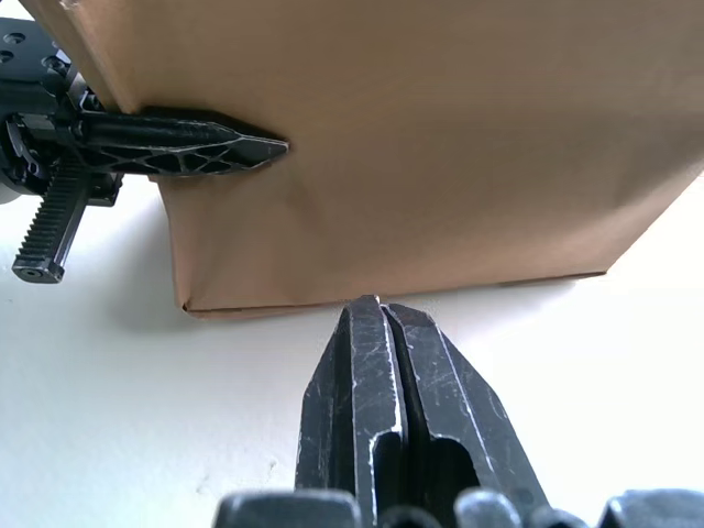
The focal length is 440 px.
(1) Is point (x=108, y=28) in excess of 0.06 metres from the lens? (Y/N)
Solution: Y
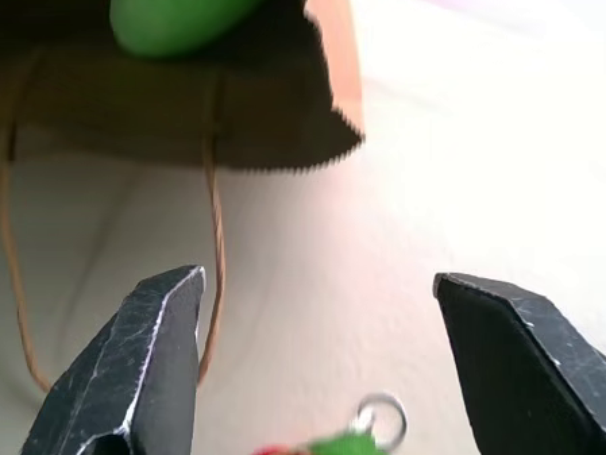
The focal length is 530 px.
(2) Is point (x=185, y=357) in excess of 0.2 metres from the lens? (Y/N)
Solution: N
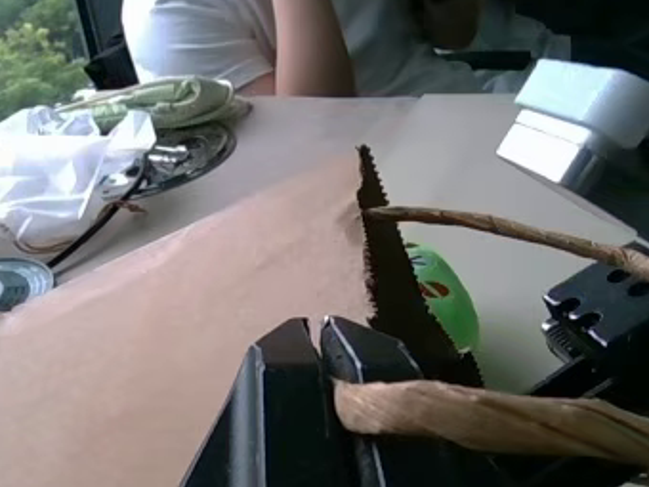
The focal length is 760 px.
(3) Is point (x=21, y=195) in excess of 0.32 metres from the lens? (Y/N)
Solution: Y
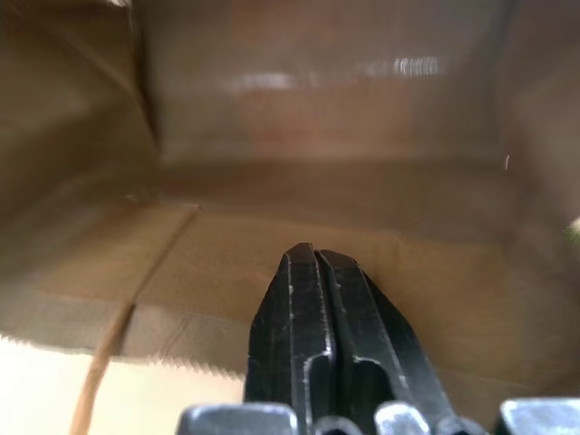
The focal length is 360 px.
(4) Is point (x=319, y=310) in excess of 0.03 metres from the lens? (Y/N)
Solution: Y
